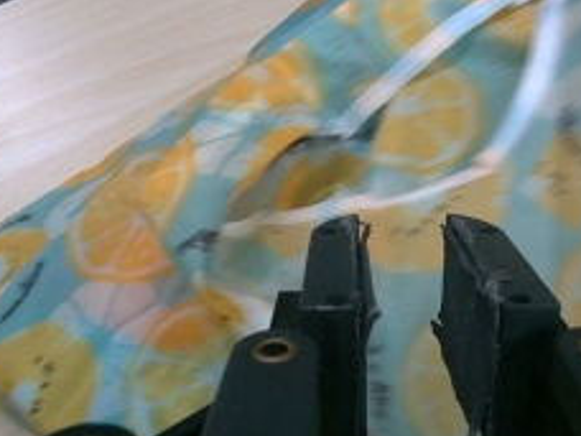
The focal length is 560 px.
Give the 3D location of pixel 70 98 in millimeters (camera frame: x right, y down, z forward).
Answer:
(-107, -59, 289)

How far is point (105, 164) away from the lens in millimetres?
238

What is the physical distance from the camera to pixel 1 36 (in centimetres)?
31.7

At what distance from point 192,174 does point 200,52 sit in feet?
0.47

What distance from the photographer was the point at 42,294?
0.18 metres

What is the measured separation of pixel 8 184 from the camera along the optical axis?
26.2cm

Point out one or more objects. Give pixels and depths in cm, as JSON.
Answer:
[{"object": "bag", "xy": [136, 251], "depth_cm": 17.7}]

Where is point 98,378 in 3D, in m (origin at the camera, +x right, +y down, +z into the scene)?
(-0.050, 0.042, 0.153)

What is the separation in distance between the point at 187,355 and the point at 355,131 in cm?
9.2

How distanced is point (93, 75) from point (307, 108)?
15.4cm

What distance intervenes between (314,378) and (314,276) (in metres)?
0.02

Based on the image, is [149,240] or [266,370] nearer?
[266,370]

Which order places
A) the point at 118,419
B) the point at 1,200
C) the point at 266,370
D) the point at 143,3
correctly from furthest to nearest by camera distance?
the point at 143,3
the point at 1,200
the point at 118,419
the point at 266,370

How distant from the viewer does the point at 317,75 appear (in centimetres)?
19.4

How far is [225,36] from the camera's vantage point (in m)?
0.31

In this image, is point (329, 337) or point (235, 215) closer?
point (329, 337)

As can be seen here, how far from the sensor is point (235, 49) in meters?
0.30

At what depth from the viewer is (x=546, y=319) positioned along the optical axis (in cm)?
6.8
